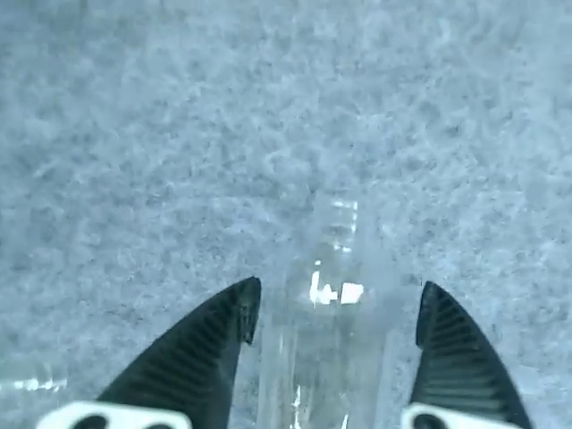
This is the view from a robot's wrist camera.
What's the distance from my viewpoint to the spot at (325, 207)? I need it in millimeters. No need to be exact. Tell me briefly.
Estimated at 137mm.
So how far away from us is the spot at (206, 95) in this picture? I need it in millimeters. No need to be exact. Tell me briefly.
127mm.
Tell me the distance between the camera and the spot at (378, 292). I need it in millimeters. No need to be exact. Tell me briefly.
145mm or so.
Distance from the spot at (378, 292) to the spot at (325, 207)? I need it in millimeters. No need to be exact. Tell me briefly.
Around 37mm, point to point.
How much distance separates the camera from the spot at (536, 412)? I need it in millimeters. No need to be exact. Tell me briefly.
Maybe 161mm.
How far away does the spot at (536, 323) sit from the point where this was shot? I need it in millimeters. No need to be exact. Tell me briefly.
Depth: 150mm.
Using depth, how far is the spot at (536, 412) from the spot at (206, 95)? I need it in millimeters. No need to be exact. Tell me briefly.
174mm or so.
